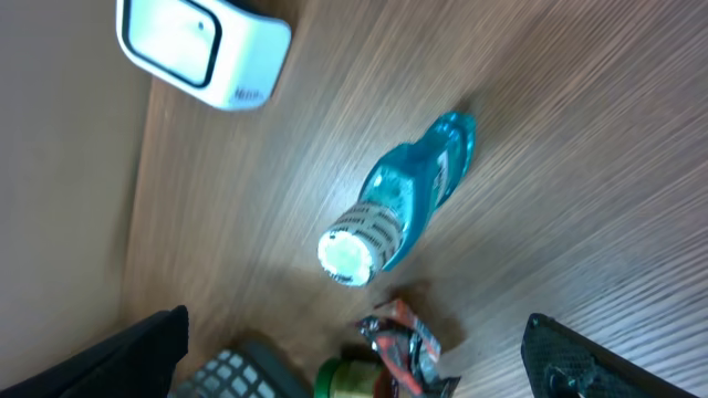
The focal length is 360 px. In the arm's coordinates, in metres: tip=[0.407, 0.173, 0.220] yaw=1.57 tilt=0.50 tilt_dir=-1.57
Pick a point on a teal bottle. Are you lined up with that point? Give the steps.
Teal bottle: pixel (416, 175)
Spot straight below the gripper: (493, 136)
Error right in the image ~ -0.019 m
Error up in the image ~ 0.006 m (measured parallel to the ground, though from here the point appears below the landing spot)
Image right, in the arm's axes = (cos(yaw), sin(yaw)) = (cos(1.57), sin(1.57)) = (0.001, 1.000)
Image up, in the arm's axes = (-sin(yaw), cos(yaw)) = (-1.000, 0.001)
Move = error right * image right + error up * image up = -0.019 * (0.001, 1.000) + 0.006 * (-1.000, 0.001) = (-0.006, -0.019) m
Goal = tip + move = (0.407, 0.173) + (-0.006, -0.019) = (0.401, 0.154) m
Length of the move = sqrt((-0.006)**2 + (-0.019)**2) = 0.01992 m
Lined up (within 0.02 m)? 0.01992 < 0.02, so yes
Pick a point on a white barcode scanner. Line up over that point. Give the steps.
White barcode scanner: pixel (207, 44)
Spot straight below the gripper: (493, 136)
Error right in the image ~ -0.224 m
Error up in the image ~ 0.063 m
Image right, in the arm's axes = (cos(yaw), sin(yaw)) = (cos(1.57), sin(1.57)) = (0.001, 1.000)
Image up, in the arm's axes = (-sin(yaw), cos(yaw)) = (-1.000, 0.001)
Move = error right * image right + error up * image up = -0.224 * (0.001, 1.000) + 0.063 * (-1.000, 0.001) = (-0.063, -0.224) m
Goal = tip + move = (0.407, 0.173) + (-0.063, -0.224) = (0.344, -0.051) m
Length of the move = sqrt((-0.063)**2 + (-0.224)**2) = 0.233 m
Lined up before moving (within 0.02 m)? 0.233 >= 0.02, so no
